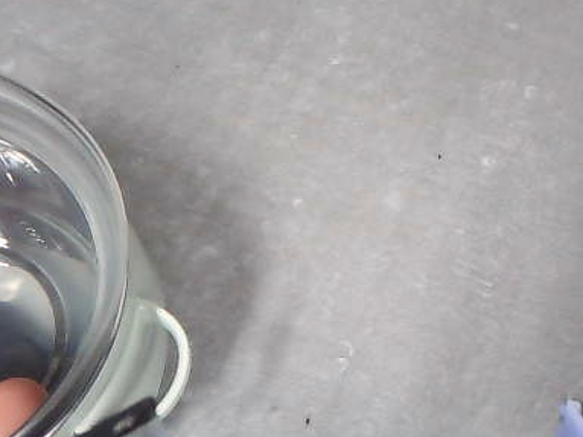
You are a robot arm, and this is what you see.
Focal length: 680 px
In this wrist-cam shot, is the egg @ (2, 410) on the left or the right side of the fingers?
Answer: left
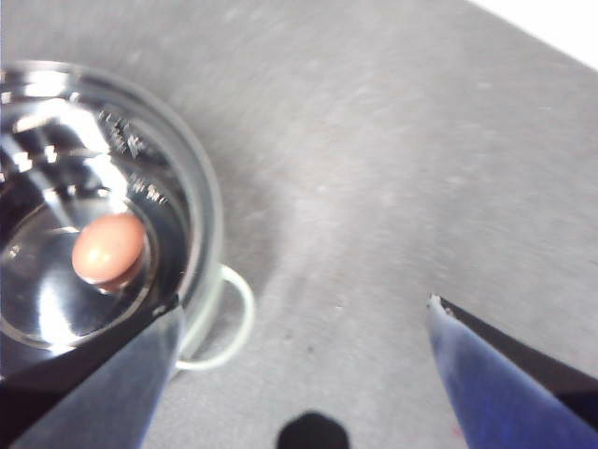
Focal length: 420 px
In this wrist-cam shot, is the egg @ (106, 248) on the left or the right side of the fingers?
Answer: left
